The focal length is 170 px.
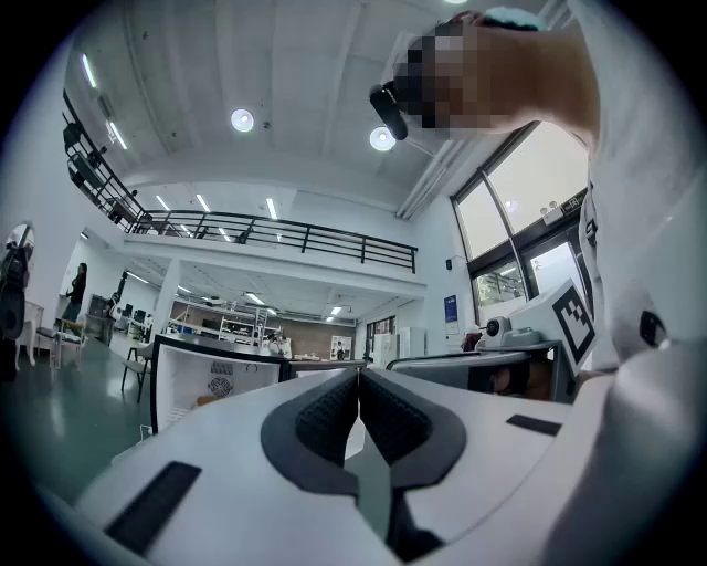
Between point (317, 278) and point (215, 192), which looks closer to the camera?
point (317, 278)

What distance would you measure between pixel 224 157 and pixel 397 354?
6.213 meters

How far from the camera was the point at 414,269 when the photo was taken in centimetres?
365.0

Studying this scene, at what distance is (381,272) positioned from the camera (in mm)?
3216

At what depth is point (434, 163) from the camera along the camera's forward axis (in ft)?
8.770

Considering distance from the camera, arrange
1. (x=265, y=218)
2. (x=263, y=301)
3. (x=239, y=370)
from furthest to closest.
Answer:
1. (x=263, y=301)
2. (x=265, y=218)
3. (x=239, y=370)

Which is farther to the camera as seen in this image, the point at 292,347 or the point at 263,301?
the point at 292,347

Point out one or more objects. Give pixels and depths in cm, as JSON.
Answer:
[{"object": "fridge", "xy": [215, 381], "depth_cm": 48.5}]

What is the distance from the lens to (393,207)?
393.1 centimetres

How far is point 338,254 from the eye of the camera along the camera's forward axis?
10.880ft

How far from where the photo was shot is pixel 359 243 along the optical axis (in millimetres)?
3498

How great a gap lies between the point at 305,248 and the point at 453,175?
325.5cm

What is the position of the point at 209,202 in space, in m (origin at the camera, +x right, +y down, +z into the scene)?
(-4.373, -2.475, 3.702)

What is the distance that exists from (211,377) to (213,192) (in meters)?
5.467

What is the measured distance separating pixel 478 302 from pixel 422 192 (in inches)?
102.00

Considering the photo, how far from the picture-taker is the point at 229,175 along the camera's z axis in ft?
10.698

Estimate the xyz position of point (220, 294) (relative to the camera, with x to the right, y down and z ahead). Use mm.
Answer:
(-3952, 249, 4063)

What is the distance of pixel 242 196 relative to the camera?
3692 millimetres
